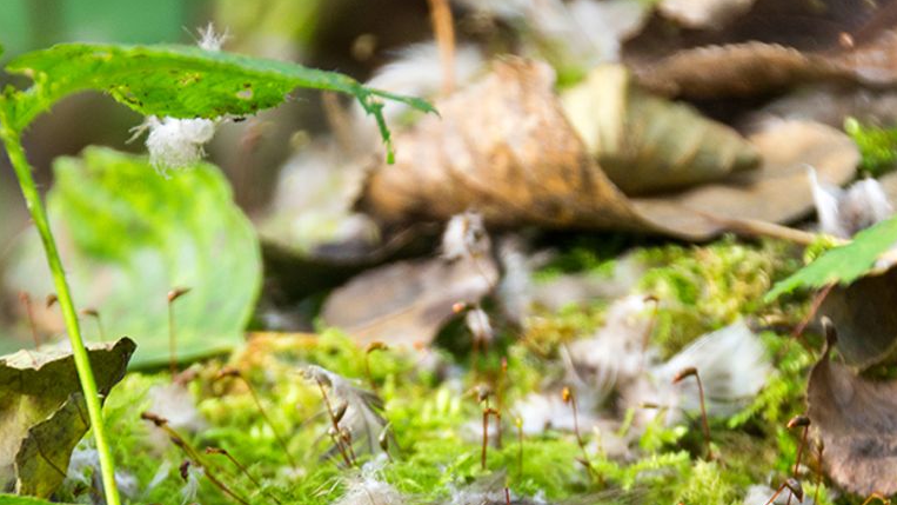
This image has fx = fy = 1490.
So how far away from us is the green plant stem seen at <88, 398> in this picture?
~20.2 centimetres

Okay, and how long is the serrated green leaf seen at <179, 82>?
~5.7 centimetres

Report the depth value at the serrated green leaf seen at <179, 82>.
~20.5 centimetres

